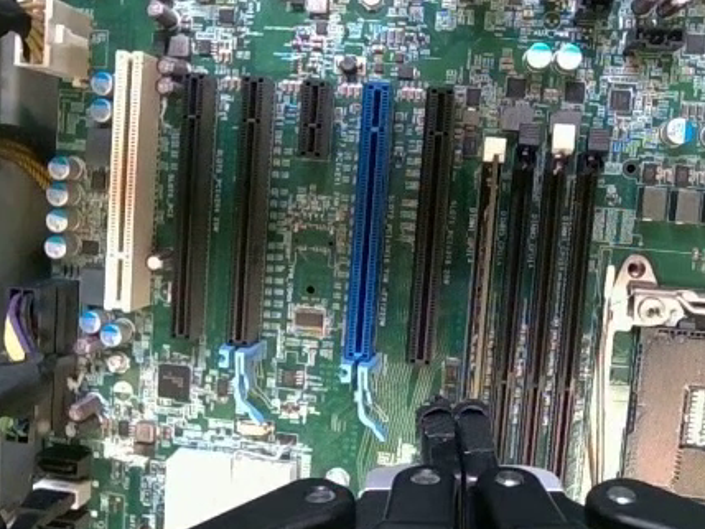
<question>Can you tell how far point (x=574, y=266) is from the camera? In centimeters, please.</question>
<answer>20.4 centimeters</answer>
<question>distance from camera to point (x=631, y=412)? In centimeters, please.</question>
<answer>20.8 centimeters</answer>
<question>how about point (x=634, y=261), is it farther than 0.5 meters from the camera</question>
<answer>No</answer>
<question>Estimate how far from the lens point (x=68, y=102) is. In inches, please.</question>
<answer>9.2 inches</answer>
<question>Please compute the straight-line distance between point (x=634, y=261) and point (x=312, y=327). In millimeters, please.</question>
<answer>110 millimeters</answer>
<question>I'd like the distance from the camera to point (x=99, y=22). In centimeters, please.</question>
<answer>22.8 centimeters</answer>
